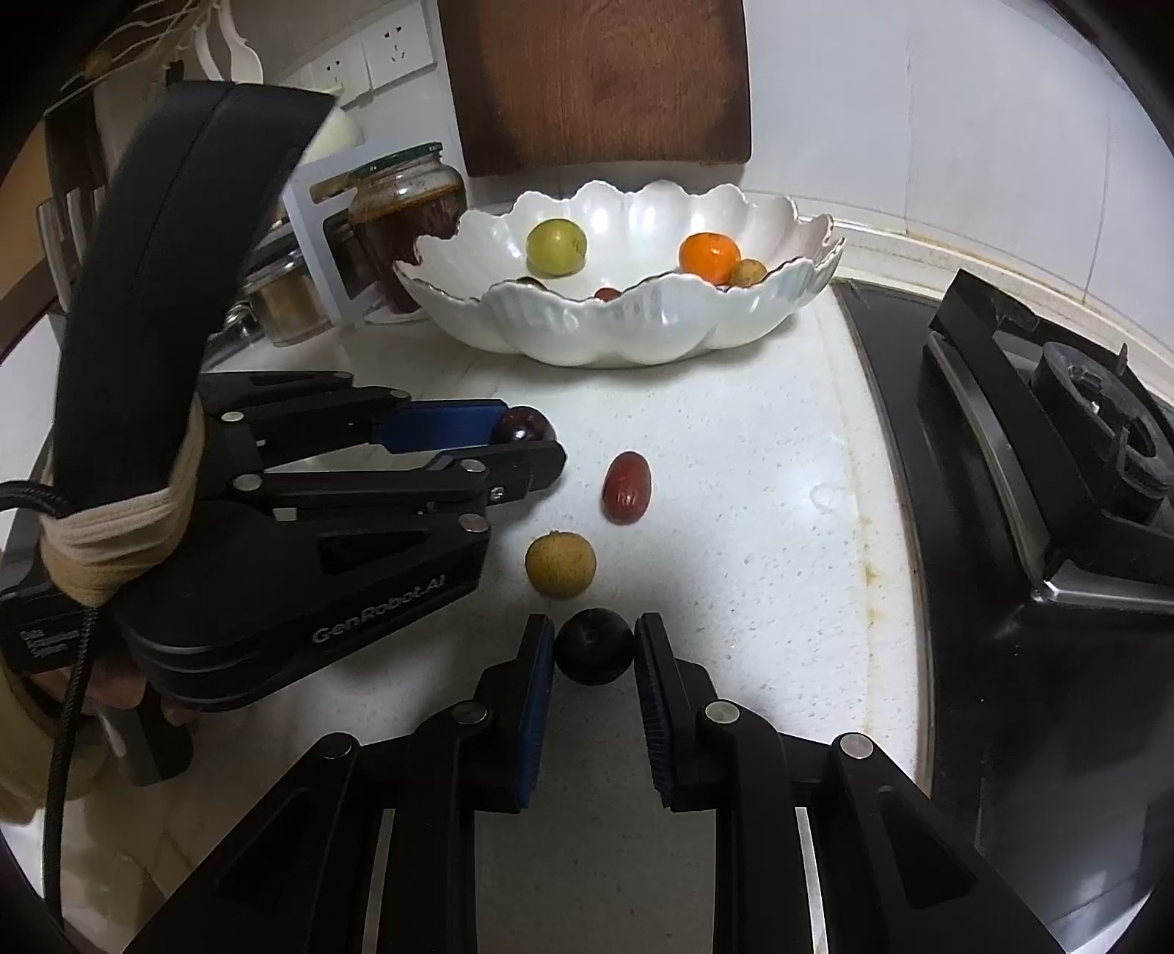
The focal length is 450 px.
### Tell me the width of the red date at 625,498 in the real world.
Somewhere near 1.8 centimeters.

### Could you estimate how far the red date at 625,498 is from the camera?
Approximately 16.1 centimeters.

